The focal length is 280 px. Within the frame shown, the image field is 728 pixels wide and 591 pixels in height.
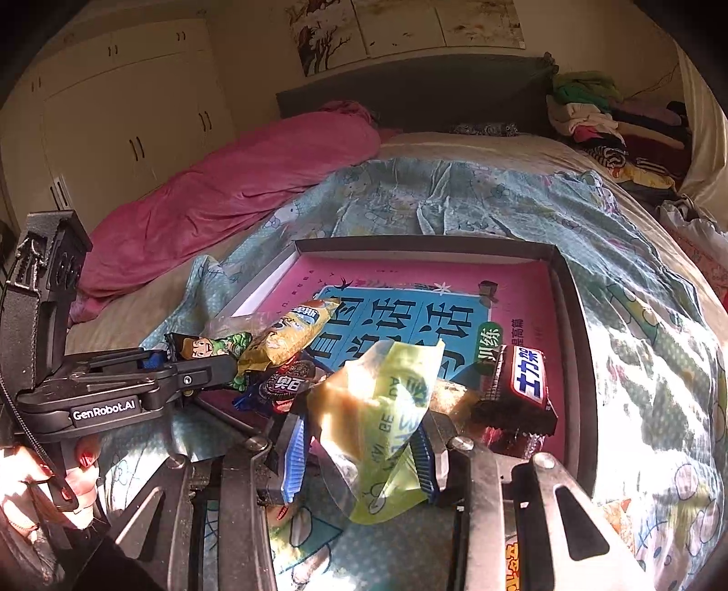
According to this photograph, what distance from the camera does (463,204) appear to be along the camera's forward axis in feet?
1.380

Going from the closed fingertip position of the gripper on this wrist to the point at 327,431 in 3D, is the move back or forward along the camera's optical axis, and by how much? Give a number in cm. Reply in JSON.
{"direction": "back", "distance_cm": 3.7}

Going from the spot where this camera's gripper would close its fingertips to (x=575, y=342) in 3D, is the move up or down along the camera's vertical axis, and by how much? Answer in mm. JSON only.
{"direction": "up", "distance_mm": 20}

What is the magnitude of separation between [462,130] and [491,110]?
29.5cm

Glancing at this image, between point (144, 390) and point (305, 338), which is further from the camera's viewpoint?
point (305, 338)

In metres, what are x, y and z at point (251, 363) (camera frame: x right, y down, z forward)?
(-0.073, 0.030, 0.176)

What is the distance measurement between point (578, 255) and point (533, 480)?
1.017 feet

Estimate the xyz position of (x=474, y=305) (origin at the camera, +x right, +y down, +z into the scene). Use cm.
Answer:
(9.6, -1.1, 22.3)

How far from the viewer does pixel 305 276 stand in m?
0.321

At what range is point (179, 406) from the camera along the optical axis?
19.4cm

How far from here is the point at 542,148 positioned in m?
0.813

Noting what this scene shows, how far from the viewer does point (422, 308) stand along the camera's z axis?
0.771ft

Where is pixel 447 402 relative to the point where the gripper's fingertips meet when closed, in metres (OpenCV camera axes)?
(0.042, 0.006, 0.002)

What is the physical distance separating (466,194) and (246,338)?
1.444ft

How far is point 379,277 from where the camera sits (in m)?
0.286

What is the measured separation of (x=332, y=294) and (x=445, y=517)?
0.733 ft

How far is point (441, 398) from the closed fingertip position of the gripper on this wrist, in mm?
40

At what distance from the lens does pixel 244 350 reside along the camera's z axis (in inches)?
7.33

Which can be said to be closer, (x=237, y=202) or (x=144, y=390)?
(x=144, y=390)

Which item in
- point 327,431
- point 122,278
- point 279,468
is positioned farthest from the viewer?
point 122,278

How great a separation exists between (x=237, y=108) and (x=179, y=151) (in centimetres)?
79.0

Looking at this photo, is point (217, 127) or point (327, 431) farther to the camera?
point (217, 127)

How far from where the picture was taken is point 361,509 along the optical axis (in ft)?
0.297

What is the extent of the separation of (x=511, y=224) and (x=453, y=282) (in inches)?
7.45

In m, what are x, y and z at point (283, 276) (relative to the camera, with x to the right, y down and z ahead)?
(-0.093, -0.051, 0.327)

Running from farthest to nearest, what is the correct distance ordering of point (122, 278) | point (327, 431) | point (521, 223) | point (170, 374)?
point (122, 278)
point (521, 223)
point (170, 374)
point (327, 431)

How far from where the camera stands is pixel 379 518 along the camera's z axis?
8.9 centimetres
